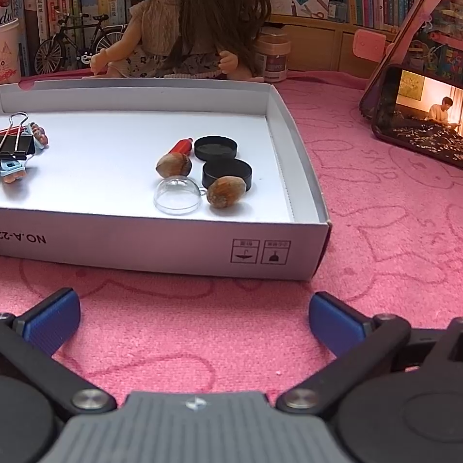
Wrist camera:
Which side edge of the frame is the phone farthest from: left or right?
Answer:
left
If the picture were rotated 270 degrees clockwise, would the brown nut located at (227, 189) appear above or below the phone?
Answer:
below
